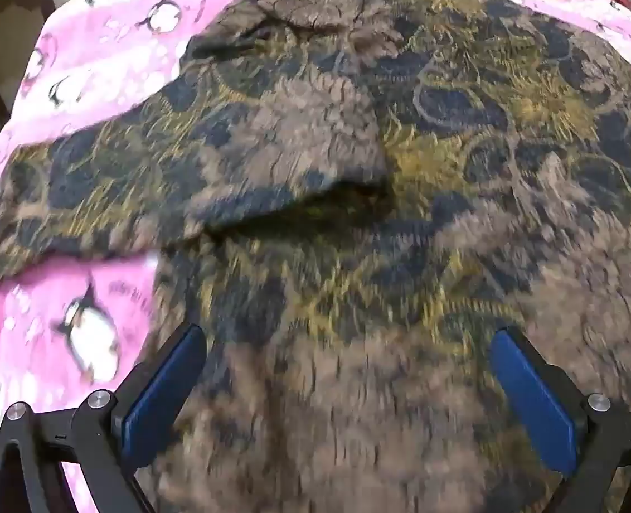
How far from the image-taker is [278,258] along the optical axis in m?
0.152

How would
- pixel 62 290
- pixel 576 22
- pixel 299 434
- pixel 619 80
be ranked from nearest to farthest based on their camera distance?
pixel 299 434
pixel 62 290
pixel 619 80
pixel 576 22

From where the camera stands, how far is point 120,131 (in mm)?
191

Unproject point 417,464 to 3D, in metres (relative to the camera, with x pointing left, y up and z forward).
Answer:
(-0.035, -0.076, 0.104)

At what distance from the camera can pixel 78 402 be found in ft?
0.412

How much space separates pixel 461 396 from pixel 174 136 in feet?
0.641

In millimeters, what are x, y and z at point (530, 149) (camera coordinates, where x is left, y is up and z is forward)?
(-126, 62, 167)

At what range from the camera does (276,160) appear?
16.3 cm

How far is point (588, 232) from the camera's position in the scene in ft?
0.470

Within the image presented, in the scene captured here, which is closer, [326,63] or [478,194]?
[478,194]

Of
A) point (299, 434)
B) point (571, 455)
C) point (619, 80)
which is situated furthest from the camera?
point (619, 80)

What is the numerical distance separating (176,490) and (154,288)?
9.3cm

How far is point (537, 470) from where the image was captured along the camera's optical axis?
3.71 inches

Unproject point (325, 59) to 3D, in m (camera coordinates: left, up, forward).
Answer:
(-0.004, 0.126, 0.195)

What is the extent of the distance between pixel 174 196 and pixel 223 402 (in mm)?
102

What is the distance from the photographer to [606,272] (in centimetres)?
13.2

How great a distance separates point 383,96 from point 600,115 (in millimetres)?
174

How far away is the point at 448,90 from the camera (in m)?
0.189

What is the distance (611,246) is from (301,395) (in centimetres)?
17.8

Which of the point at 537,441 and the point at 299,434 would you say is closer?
the point at 537,441

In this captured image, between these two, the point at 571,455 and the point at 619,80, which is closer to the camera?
the point at 571,455

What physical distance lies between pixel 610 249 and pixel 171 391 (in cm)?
21.2

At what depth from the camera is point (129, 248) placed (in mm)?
159
